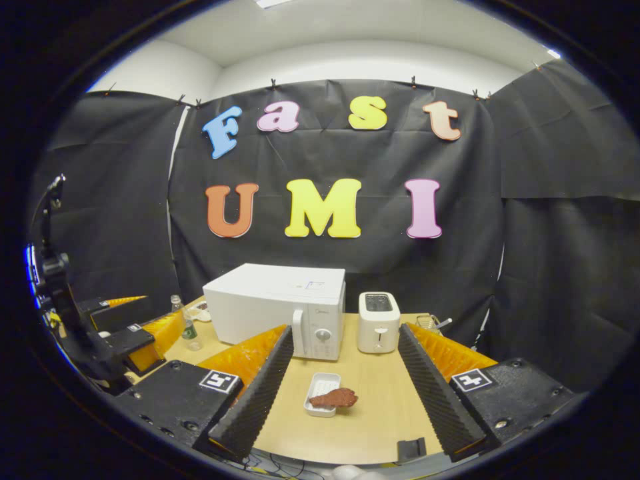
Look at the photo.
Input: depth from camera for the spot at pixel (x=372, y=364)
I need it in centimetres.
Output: Approx. 52.2 centimetres
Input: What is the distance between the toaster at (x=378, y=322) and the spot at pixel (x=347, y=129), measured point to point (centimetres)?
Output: Approx. 97.2 centimetres
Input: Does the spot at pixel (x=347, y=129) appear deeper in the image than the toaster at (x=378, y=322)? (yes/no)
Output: Yes
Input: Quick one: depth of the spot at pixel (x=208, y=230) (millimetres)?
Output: Approx. 1073 millimetres
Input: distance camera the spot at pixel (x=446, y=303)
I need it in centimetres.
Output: Approx. 86.4 centimetres
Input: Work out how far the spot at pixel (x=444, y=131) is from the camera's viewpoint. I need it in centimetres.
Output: Approx. 80.5 centimetres
